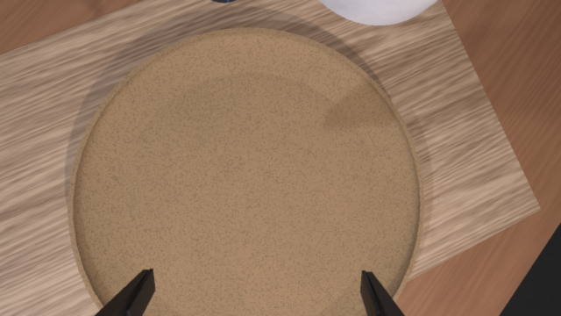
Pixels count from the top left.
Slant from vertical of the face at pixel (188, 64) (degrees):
69 degrees
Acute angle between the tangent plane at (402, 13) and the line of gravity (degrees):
4 degrees
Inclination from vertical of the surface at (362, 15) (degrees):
5 degrees
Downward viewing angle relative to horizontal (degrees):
83 degrees
